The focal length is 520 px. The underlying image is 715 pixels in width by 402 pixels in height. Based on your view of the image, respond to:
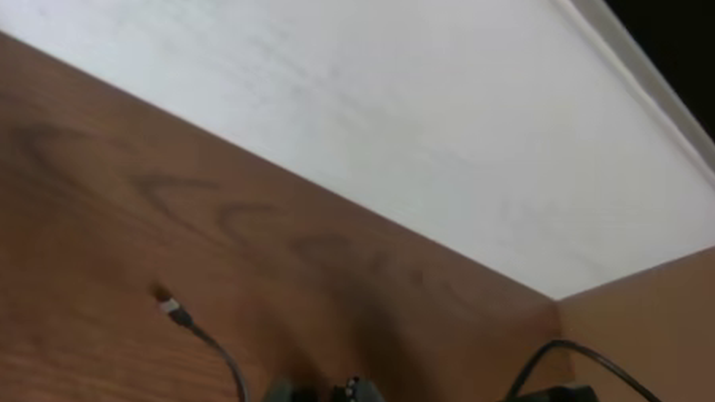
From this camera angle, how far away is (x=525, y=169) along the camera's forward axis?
2.312 feet

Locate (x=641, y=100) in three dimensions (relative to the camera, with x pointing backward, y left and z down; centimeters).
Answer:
(-62.2, -32.7, -11.5)

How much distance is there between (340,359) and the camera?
0.593m

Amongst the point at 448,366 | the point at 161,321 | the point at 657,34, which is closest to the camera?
the point at 161,321

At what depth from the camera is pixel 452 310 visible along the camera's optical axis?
809mm

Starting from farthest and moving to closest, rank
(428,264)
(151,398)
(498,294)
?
(498,294) > (428,264) > (151,398)

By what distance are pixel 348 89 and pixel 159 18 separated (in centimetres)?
20.1

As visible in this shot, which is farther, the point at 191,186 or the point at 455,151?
the point at 455,151

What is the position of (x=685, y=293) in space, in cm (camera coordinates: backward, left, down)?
(-93.6, -57.8, 16.4)

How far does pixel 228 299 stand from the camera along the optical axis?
0.518 m

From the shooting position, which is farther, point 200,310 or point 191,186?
point 191,186

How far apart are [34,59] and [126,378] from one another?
31.4 cm

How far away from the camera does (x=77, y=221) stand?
1.444 feet

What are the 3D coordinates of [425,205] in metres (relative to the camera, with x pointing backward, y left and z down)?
(-0.762, -0.097, 0.008)

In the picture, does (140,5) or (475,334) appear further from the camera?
(475,334)

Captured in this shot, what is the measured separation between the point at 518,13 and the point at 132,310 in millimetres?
448

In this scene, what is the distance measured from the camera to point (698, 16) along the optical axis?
615 mm

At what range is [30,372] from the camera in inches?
14.28

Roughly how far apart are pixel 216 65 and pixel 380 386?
1.356ft

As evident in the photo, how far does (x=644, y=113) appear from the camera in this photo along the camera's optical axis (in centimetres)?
63.8

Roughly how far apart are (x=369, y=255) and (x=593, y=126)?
324 mm

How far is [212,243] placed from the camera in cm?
53.4

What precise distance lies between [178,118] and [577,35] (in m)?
0.427
